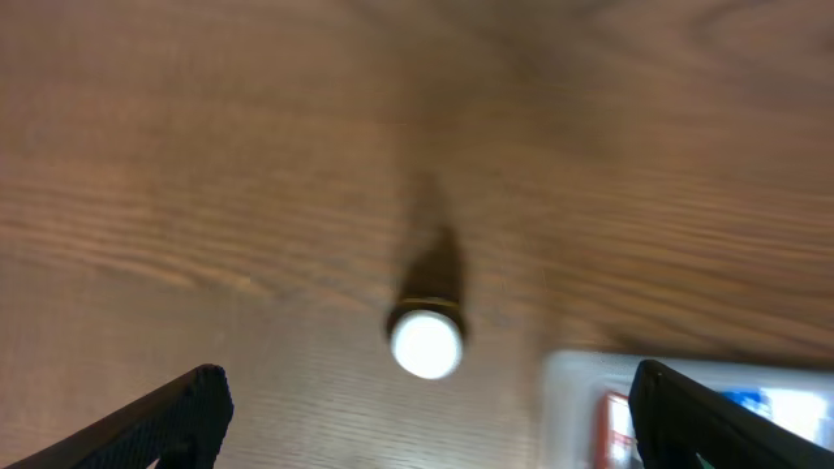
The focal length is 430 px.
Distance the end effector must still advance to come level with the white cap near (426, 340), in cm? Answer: 8.9
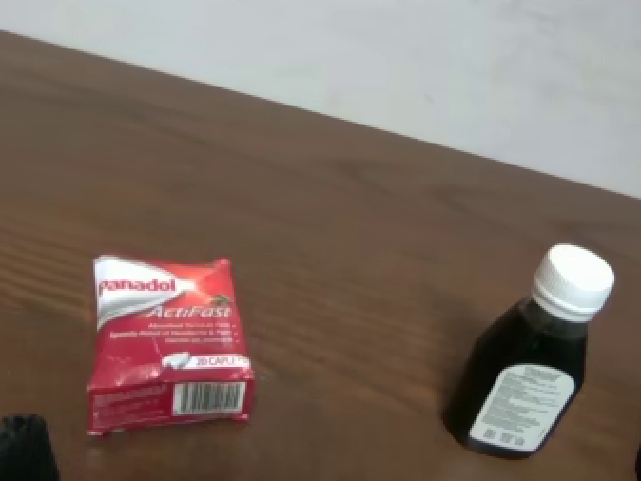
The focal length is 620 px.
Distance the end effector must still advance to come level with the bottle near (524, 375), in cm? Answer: 14.8
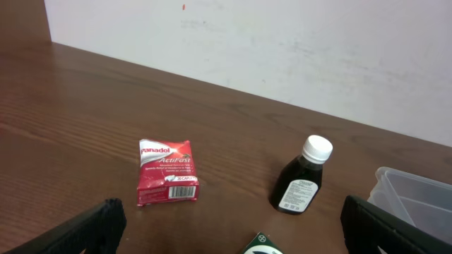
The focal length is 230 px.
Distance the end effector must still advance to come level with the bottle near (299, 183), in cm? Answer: 14.8
